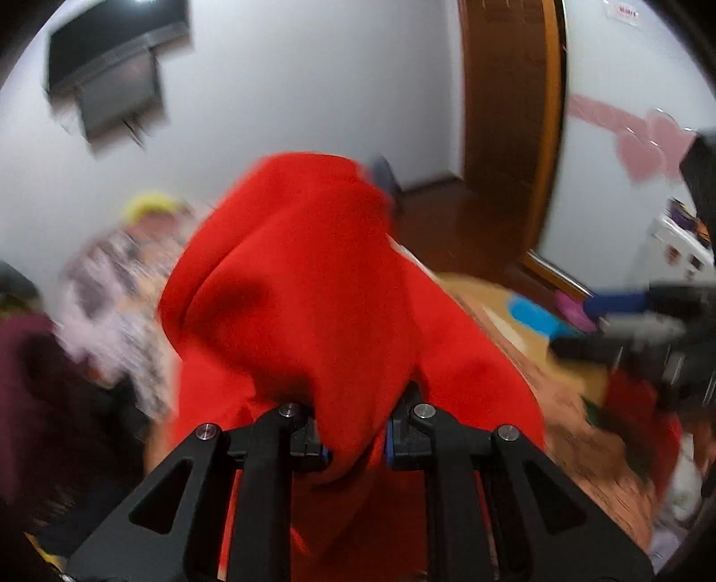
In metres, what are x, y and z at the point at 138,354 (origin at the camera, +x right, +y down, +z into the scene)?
(-0.282, 0.083, 0.261)

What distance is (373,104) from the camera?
4.479 feet

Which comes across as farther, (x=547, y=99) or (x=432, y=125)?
(x=432, y=125)

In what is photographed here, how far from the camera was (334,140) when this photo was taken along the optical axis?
1375 mm

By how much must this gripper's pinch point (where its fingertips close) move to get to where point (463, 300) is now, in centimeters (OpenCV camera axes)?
(11.4, -2.3, 15.5)

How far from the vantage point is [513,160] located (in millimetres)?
1510

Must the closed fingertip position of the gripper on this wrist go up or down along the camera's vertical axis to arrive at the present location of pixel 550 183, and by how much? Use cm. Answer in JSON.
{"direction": "up", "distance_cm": 46.2}

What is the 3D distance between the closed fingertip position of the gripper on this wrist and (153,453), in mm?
255

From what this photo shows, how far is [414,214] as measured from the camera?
1.647 metres

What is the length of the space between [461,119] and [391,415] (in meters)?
2.212

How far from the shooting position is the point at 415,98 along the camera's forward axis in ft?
4.845

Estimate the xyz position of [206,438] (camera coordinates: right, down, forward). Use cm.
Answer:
(-4.3, 4.2, 6.0)

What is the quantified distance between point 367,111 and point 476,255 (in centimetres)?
103.1

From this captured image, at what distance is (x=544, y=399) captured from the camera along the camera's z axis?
171 mm

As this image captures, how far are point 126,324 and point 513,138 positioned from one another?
2071 mm

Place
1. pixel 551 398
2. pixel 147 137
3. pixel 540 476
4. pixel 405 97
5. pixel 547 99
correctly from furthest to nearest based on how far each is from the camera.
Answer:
pixel 405 97, pixel 147 137, pixel 547 99, pixel 551 398, pixel 540 476

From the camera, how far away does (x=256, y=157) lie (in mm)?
1194

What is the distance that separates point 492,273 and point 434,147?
1.168 metres

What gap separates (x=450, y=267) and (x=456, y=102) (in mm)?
1391

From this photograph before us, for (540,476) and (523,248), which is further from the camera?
(523,248)

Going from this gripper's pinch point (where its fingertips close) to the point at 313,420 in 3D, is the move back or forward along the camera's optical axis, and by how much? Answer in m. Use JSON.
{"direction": "back", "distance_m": 0.051}

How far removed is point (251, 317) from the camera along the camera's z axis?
9.1cm

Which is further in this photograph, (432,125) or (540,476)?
(432,125)

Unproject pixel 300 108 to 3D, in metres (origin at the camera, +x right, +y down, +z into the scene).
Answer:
(-0.300, -0.922, 1.163)

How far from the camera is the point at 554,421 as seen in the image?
14.8 centimetres

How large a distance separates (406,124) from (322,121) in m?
0.613

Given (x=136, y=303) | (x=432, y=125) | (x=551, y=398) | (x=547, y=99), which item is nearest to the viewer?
(x=551, y=398)
